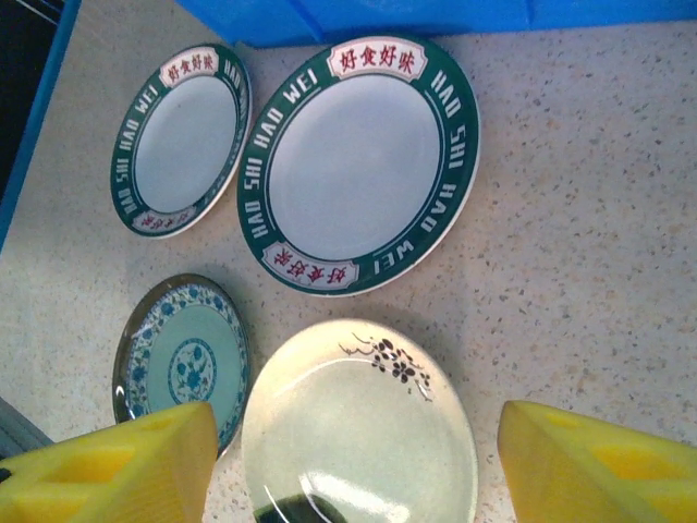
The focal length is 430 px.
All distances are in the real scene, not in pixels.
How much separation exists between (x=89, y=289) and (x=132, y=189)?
0.376 feet

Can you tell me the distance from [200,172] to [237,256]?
0.090 m

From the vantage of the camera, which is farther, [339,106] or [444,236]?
[339,106]

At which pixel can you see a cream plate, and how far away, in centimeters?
[361, 414], 25.7 centimeters

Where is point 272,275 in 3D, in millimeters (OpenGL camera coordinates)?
(-52, -6, -286)

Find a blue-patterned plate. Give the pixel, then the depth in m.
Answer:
[180, 361], 0.337 m

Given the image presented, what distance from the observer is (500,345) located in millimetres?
226

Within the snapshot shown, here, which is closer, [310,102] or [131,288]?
[310,102]

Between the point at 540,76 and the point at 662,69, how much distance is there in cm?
5.7

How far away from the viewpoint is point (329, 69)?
0.306 metres

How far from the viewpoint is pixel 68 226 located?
474 millimetres

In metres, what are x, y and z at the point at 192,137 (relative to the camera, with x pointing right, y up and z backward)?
(-0.143, 0.116, -0.384)

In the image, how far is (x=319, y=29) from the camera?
0.999 feet

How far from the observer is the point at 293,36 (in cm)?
32.9

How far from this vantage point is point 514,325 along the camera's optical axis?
0.225 metres

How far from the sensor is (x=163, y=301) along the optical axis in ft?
1.149

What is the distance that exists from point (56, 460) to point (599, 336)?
216mm

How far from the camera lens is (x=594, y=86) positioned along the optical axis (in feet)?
0.745

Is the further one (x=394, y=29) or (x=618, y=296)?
(x=394, y=29)
